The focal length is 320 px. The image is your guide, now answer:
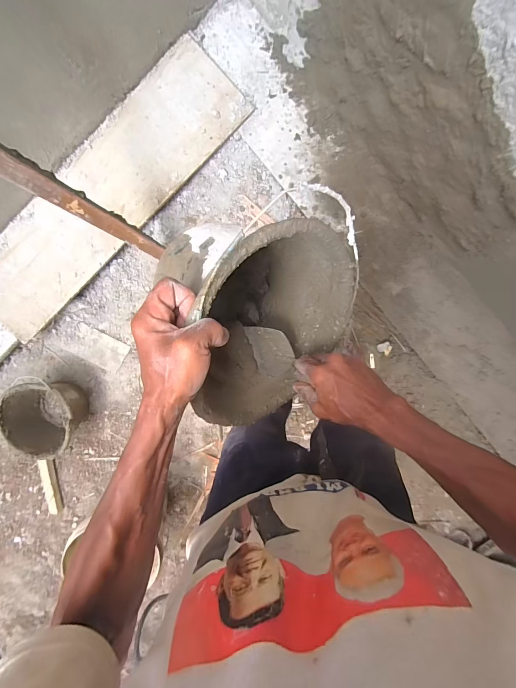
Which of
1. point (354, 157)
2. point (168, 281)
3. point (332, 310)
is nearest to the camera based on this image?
point (168, 281)

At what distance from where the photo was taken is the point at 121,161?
121.0cm

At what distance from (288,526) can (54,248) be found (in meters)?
1.384

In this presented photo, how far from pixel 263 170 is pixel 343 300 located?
983 millimetres

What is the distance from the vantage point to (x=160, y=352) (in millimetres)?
294

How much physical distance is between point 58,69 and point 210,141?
483 mm

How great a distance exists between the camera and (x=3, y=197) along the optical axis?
1.164 m

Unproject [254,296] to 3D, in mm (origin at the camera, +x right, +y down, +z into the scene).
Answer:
(-7, -81, 550)

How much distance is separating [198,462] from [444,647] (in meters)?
1.357

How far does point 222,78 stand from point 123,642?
59.69 inches

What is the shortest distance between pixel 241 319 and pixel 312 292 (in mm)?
129

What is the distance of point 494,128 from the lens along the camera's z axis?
2.345ft

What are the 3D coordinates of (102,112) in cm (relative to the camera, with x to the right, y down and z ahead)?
(-56.1, -83.4, 115.6)

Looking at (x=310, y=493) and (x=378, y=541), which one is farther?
(x=310, y=493)

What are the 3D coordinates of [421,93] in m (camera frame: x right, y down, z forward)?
(0.402, -0.615, 0.787)

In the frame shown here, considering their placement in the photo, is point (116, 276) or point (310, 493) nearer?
point (310, 493)

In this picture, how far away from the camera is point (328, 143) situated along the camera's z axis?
46.21 inches

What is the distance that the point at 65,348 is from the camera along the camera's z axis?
142.4 cm

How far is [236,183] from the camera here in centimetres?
127.4

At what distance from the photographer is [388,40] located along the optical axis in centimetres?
75.1

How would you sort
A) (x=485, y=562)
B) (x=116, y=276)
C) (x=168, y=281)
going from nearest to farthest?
(x=485, y=562)
(x=168, y=281)
(x=116, y=276)

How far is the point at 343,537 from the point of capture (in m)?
0.258

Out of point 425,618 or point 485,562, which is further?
point 485,562
